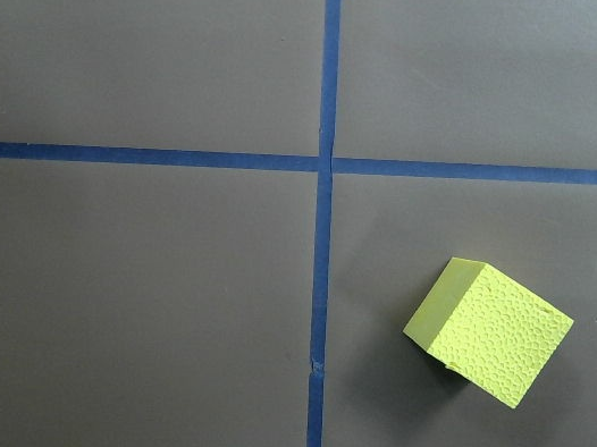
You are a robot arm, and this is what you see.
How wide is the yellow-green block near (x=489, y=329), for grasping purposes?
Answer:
79 millimeters
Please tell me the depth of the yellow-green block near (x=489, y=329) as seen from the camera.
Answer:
293 millimeters
